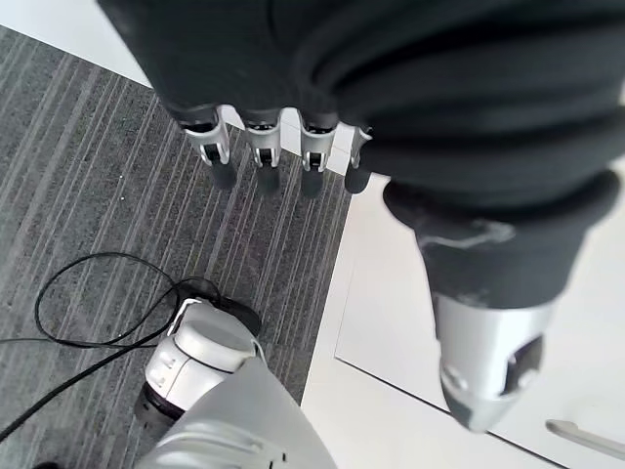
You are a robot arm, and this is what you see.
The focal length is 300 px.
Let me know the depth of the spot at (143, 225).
57.8 cm
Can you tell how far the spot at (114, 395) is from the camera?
53.8 cm
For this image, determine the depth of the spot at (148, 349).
56.2 cm
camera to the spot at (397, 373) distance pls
40.8 cm
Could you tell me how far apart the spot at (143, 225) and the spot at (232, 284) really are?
20.1 cm
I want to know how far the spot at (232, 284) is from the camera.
62.6 cm
